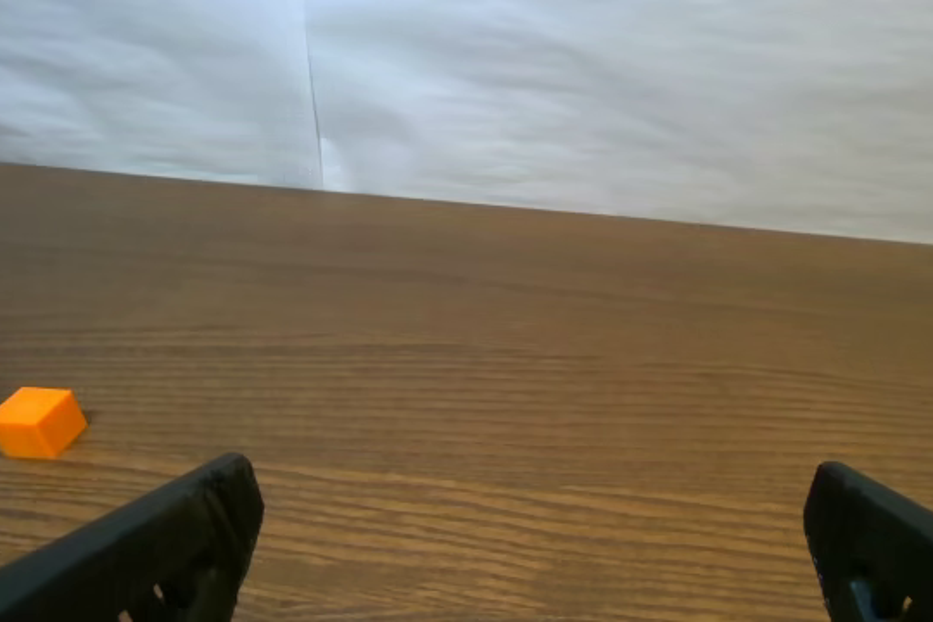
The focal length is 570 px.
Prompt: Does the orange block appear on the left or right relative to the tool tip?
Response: left

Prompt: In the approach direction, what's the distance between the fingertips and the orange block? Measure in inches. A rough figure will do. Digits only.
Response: 6

